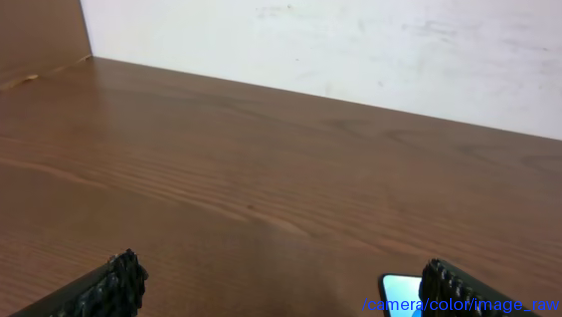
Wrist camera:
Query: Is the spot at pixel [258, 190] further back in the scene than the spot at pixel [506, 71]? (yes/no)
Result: No.
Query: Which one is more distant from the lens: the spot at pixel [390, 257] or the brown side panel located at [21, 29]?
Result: Probably the brown side panel located at [21, 29].
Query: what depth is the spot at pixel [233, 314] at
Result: Close to 242 mm.
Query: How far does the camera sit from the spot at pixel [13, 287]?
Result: Its depth is about 242 mm.
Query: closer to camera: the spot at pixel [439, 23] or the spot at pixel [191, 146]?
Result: The spot at pixel [191, 146] is closer.
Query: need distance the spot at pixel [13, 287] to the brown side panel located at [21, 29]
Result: roughly 469 mm
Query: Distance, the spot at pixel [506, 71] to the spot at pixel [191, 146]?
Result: About 508 mm, straight-line.
